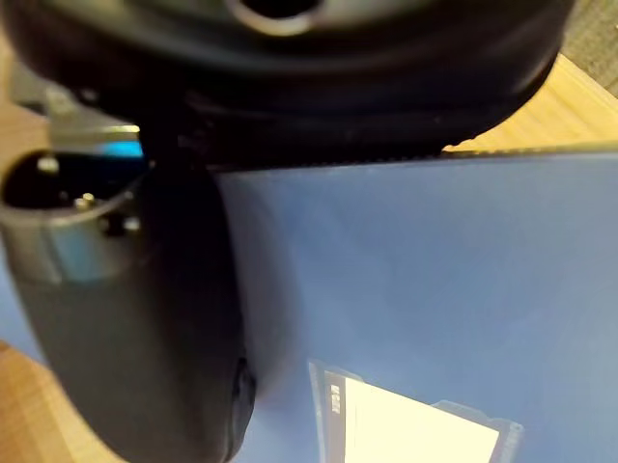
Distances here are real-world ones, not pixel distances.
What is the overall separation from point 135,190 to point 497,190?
0.06 m

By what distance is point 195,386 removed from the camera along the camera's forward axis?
0.212ft

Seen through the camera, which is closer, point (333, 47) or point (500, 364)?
point (333, 47)

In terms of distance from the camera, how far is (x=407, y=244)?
62 millimetres

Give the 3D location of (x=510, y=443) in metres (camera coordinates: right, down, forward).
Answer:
(0.051, 0.055, 0.075)

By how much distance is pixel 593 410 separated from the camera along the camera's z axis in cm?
7.6

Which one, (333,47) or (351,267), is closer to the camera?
(333,47)

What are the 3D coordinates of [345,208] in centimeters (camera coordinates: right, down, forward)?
(0.6, -0.6, 6.2)

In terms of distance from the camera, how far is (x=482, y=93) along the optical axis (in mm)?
47

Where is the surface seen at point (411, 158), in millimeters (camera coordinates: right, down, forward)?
(18, -15, 56)

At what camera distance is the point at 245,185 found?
2.49 inches

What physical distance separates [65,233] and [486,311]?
0.257 feet

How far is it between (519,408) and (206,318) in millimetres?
78

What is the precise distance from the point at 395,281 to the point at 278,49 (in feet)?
0.17

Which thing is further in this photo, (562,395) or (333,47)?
(562,395)

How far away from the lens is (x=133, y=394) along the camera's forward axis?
62mm

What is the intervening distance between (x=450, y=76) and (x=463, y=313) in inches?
1.89

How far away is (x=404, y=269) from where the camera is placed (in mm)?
65

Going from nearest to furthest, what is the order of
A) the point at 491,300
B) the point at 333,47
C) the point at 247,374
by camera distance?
the point at 333,47
the point at 491,300
the point at 247,374

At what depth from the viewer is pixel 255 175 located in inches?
2.44

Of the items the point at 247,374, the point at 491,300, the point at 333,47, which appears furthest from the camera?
the point at 247,374

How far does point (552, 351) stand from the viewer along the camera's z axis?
0.213 ft
